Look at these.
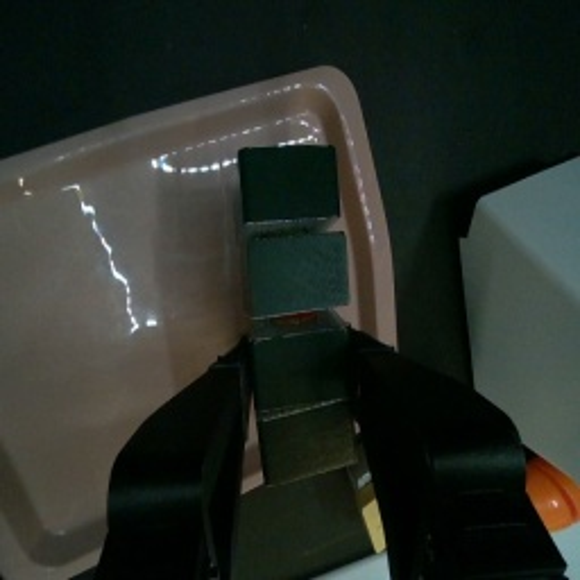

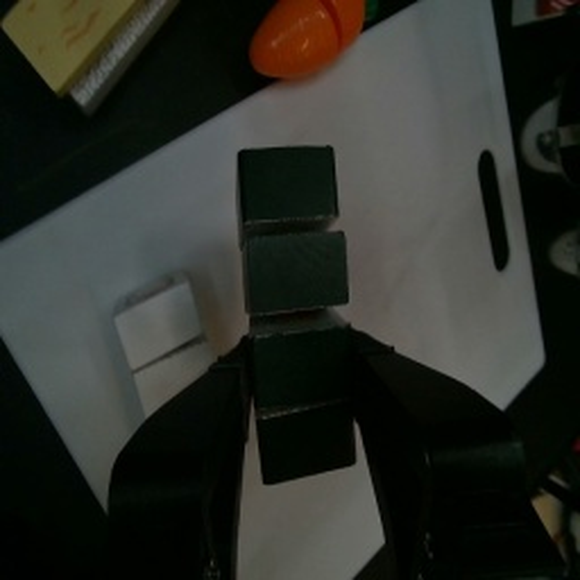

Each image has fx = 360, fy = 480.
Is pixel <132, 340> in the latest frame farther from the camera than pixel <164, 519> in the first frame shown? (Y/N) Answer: Y
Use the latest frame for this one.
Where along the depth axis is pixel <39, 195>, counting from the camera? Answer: about 0.183 m
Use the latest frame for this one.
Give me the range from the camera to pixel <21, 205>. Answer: about 0.181 m
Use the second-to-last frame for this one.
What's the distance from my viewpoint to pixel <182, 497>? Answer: about 0.069 m
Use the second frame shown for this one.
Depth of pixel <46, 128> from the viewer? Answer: about 0.182 m
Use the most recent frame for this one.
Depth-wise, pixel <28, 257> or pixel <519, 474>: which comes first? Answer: pixel <519, 474>
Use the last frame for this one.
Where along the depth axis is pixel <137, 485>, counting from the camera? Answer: about 0.070 m
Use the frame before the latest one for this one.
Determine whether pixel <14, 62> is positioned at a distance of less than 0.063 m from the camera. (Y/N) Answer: N
